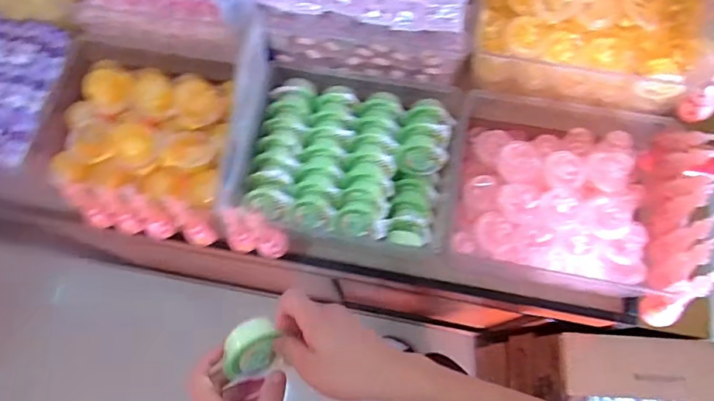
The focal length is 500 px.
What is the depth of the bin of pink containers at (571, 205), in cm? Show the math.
Edges: (455, 208), (647, 236)
Real size ~ 28.2 cm
Size in pixels = sqrt((647 - 455)**2 + (236 - 208)**2) = 194 px
Depth = focal length * real size / size in pixels = 500 * 28.2 / 194 = 72.7 cm
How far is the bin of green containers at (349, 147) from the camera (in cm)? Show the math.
Edges: (228, 131), (447, 164)
Real size ~ 33.4 cm
Size in pixels = sqrt((447 - 228)**2 + (164 - 131)**2) = 221 px
Depth = focal length * real size / size in pixels = 500 * 33.4 / 221 = 75.6 cm
